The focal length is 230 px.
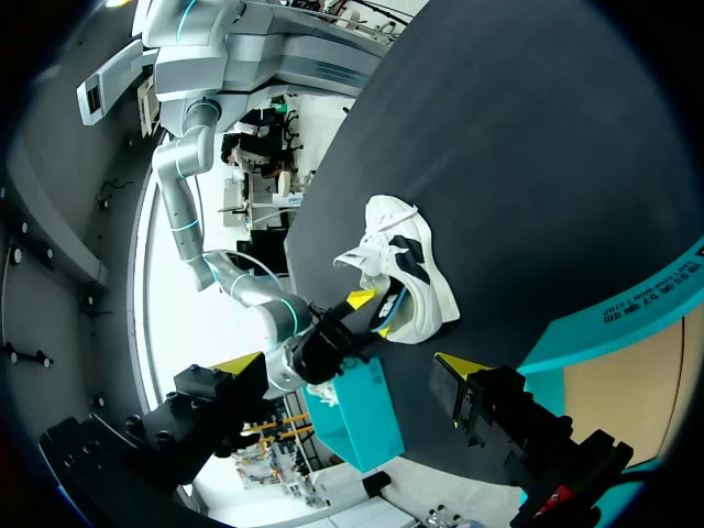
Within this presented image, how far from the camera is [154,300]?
2499mm

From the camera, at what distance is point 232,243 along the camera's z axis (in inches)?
128.74

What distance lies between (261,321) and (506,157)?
1.623ft

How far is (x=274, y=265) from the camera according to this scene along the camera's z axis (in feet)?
6.858

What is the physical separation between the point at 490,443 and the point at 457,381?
0.101 ft

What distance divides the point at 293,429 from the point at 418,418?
2.608 m

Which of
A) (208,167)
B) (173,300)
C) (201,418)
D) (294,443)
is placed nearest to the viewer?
(201,418)

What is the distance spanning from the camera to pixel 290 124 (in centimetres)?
365.2

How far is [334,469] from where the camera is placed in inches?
80.20

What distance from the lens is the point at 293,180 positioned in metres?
3.131

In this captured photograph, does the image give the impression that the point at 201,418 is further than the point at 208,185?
No

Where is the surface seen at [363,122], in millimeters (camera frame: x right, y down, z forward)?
(36, -381, 516)

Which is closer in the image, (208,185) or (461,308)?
(461,308)

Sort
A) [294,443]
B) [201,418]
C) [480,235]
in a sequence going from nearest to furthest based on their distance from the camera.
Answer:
[201,418] < [480,235] < [294,443]

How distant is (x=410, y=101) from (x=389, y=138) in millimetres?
99

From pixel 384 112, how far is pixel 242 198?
3.454 metres

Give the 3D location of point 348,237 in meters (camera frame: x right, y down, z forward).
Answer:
(-0.004, -0.090, 0.644)

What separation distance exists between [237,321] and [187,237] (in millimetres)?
2816

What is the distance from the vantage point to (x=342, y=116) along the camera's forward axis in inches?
83.08

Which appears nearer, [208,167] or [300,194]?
[208,167]

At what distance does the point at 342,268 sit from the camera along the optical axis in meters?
0.687

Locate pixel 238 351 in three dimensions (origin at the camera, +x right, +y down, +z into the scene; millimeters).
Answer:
(-1554, 1144, 2841)

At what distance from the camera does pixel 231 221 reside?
3319 millimetres
